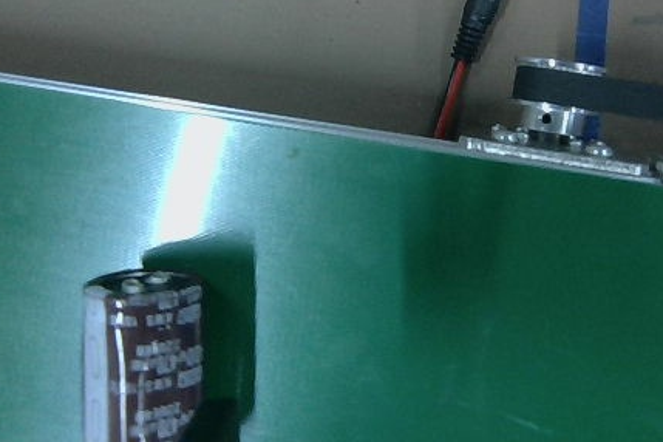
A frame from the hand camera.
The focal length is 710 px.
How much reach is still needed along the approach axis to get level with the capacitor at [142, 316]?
25mm.

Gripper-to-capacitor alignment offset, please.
Left by 78mm; up by 13mm.

